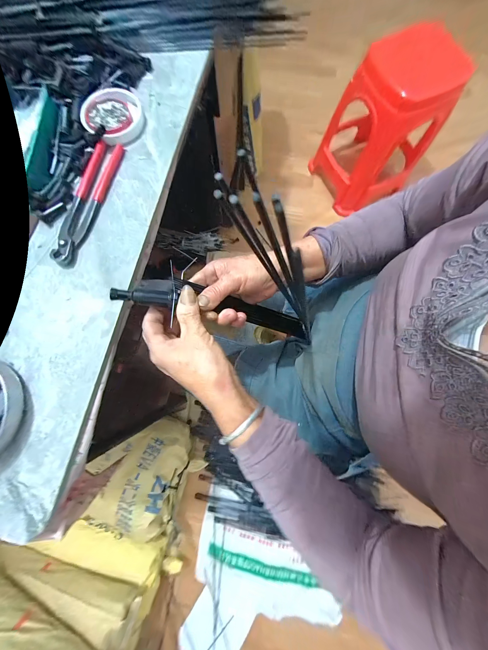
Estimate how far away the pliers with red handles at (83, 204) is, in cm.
31.2
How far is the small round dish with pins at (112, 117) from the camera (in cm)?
33.4
